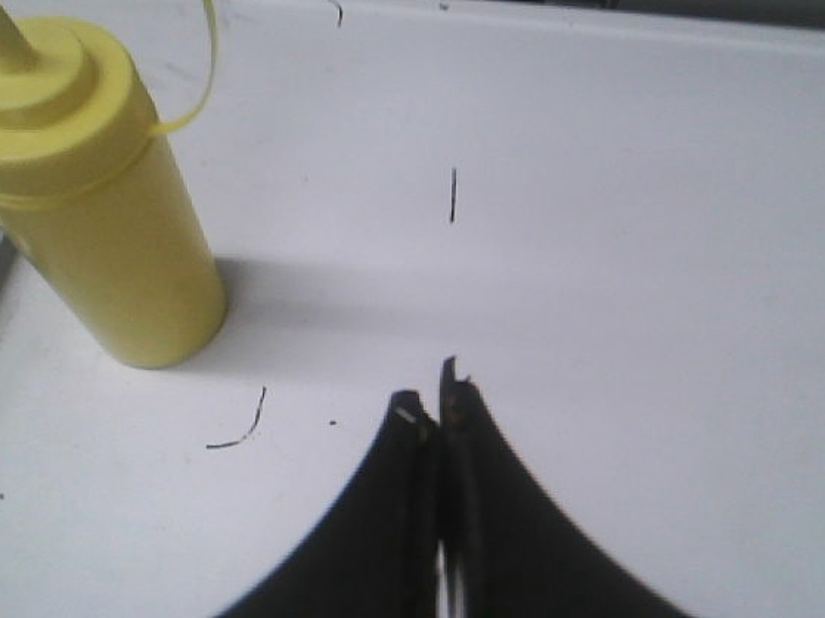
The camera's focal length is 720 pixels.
Input: Is the bottle seen at (62,146) sitting left or right of the fingertips?
Output: left
Input: how far till the fingertips are even with the bottle seen at (62,146)
Output: 10.7cm
Input: Vertical misalignment, gripper frame, to the bottle seen at (62,146): how much and which way?
Output: 2.4cm up
